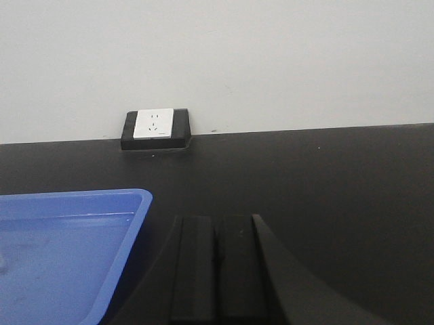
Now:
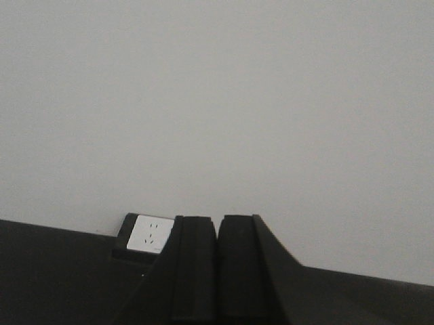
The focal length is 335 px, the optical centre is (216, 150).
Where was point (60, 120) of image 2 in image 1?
[39, 27]
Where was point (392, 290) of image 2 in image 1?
[395, 131]
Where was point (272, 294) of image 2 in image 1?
on the gripper
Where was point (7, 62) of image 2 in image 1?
out of view
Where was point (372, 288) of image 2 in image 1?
[375, 133]
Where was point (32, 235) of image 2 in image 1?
[43, 148]
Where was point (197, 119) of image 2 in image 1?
out of view
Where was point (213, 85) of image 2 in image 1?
out of view
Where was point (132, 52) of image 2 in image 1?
out of view
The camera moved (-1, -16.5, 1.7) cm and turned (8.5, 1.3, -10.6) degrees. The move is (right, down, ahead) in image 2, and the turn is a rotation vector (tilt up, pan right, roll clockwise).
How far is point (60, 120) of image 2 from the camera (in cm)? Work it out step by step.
In image 1: (39, 27)
Lens distortion: small
Without the rotation = (39, 27) rotated by (-8.5, -1.3, 10.6) degrees = (58, 50)
Parallax in y = 50 - 120 = -70 px
Pixels from centre = 50 - 150 = -100 px
Depth = (focal length * move down - pixels from centre * move ahead) / parallax = (335 * (-16.5) - (-100) * 1.7) / (-70) = (-5527.5 - (-170)) / (-70) = -5357.5 / (-70) = 76.5 cm
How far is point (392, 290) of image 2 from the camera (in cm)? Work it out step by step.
In image 1: (395, 131)
Lens distortion: small
Without the rotation = (395, 131) rotated by (-8.5, -1.3, 10.6) degrees = (383, 213)
Parallax in y = 213 - 290 = -77 px
Pixels from centre = 213 - 150 = 63 px
Depth = (focal length * move down - pixels from centre * move ahead) / parallax = (335 * (-16.5) - 63 * 1.7) / (-77) = (-5527.5 - 107.1) / (-77) = -5634.6 / (-77) = 73.2 cm
